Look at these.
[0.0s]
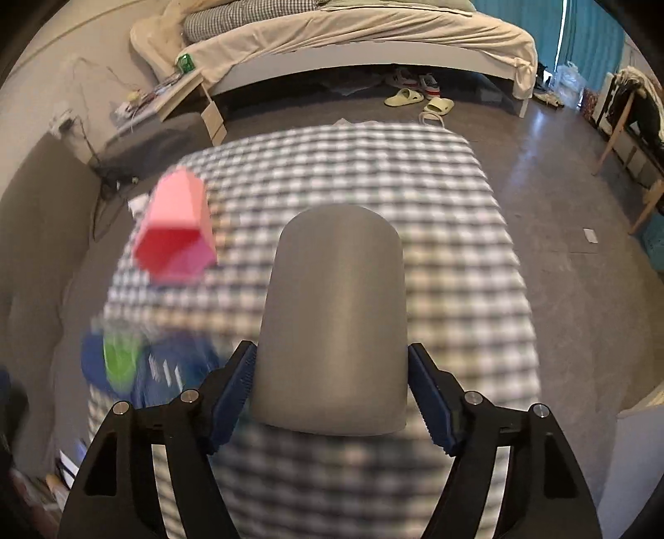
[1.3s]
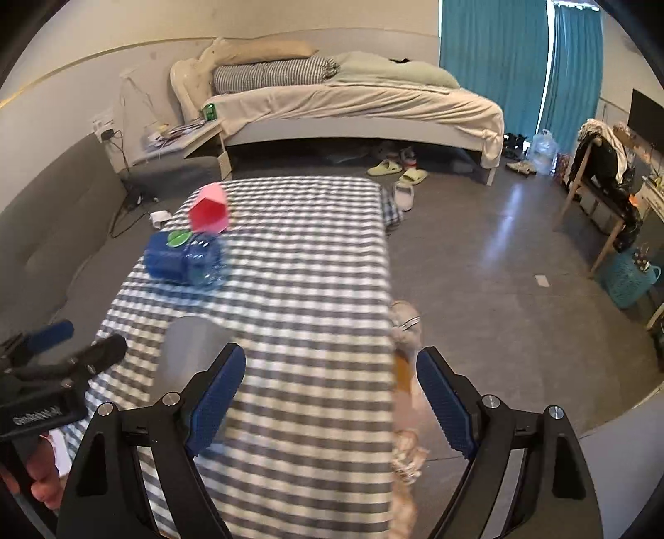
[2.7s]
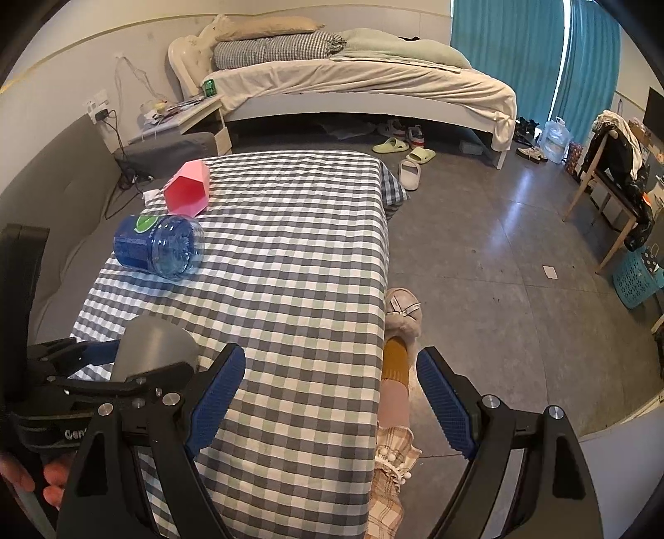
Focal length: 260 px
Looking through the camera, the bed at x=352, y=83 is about one hundred thirteen centimetres away.
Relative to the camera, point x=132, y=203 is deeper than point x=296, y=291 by fifty centimetres.
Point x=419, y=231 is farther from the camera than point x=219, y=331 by seventy-nine centimetres.
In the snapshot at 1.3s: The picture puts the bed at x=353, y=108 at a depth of one hundred twenty-six centimetres.
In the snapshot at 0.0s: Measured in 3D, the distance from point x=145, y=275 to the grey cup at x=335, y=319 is twenty-two centimetres.
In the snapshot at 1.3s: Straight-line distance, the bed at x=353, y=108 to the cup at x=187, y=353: one hundred fifty-four centimetres.
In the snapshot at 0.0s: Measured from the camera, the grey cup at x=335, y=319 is ten centimetres away.
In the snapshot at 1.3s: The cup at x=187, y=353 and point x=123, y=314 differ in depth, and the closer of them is the cup at x=187, y=353.
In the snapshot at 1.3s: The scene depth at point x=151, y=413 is six centimetres.
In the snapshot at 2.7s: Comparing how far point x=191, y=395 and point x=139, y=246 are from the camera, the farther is point x=139, y=246.
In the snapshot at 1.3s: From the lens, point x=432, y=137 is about one hundred thirty-two centimetres away.
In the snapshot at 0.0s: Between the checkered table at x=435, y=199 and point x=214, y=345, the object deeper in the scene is the checkered table at x=435, y=199.
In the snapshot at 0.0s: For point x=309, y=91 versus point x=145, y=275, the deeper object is point x=309, y=91.
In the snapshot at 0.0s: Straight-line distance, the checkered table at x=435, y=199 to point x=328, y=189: nine centimetres.
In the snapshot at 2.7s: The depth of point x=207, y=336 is twenty-one centimetres.
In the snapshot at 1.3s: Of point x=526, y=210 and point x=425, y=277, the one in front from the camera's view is point x=425, y=277.
